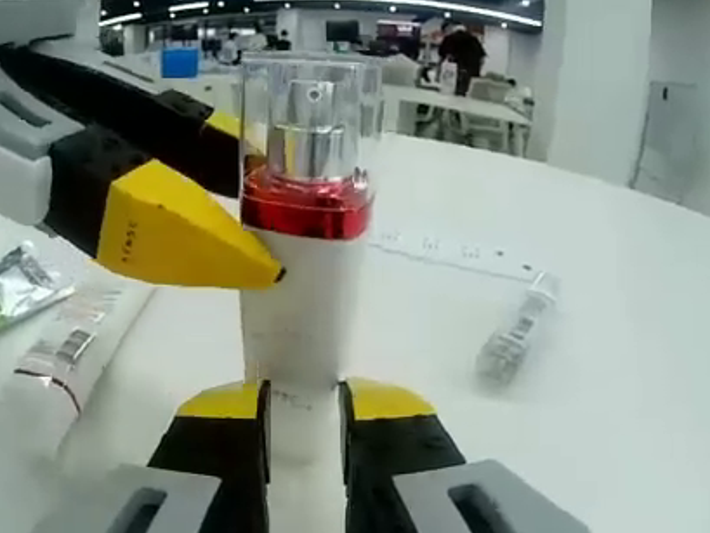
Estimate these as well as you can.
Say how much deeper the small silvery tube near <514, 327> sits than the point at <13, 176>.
The small silvery tube near <514, 327> is 168mm farther back.

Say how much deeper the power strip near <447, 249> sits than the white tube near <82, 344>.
The power strip near <447, 249> is 216mm farther back.

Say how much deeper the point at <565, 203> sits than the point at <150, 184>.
The point at <565, 203> is 500mm farther back.

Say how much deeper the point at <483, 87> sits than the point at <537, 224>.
The point at <483, 87> is 2419mm farther back.

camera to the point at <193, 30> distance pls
Maybe 4177mm.

